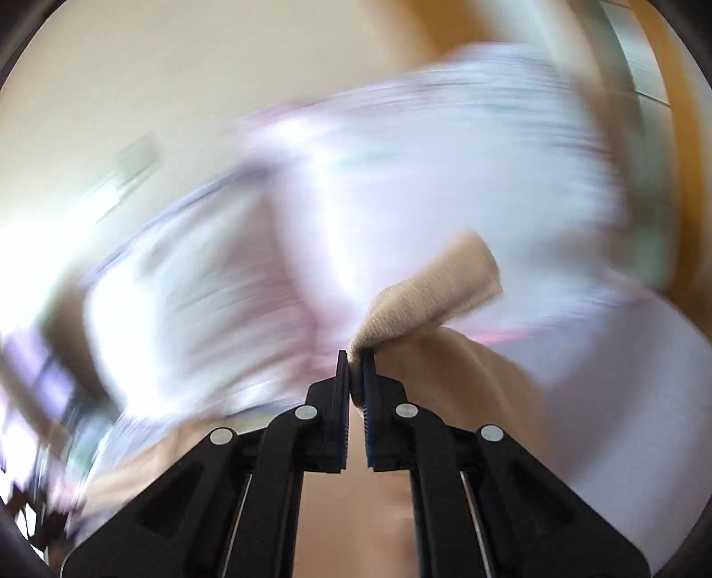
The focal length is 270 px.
depth to the tan garment at [426, 293] (cm) ... 11.9
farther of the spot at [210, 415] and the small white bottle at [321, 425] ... Small white bottle not visible
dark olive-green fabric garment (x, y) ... Not in view
